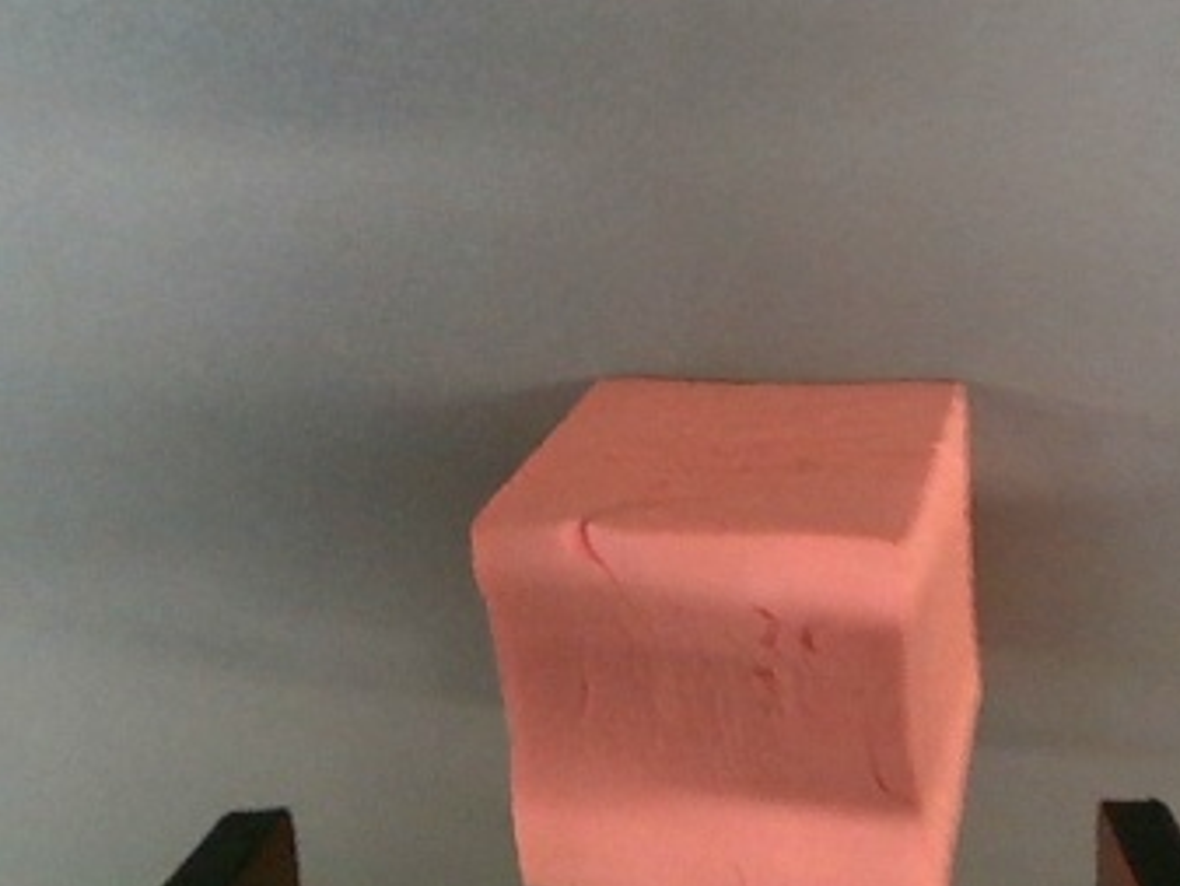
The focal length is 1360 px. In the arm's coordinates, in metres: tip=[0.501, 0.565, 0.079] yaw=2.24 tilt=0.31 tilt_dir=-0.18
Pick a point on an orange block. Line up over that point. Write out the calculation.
Orange block: at (737, 653)
Where the gripper would land: (725, 768)
Error right in the image ≈ 0.002 m
Error up in the image ≈ 0.017 m
Image right, in the arm's axes = (cos(yaw), sin(yaw)) = (cos(2.24), sin(2.24)) = (-0.620, 0.784)
Image up, in the arm's axes = (-sin(yaw), cos(yaw)) = (-0.784, -0.620)
Move = error right * image right + error up * image up = 0.002 * (-0.620, 0.784) + 0.017 * (-0.784, -0.620) = (-0.015, -0.009) m
Target = tip + move = (0.501, 0.565) + (-0.015, -0.009) = (0.486, 0.556) m
Distance to move = sqrt((-0.015)^2 + (-0.009)^2) = 0.017 m
Already lined up (within 0.02 m)? 0.017 < 0.02, so yes
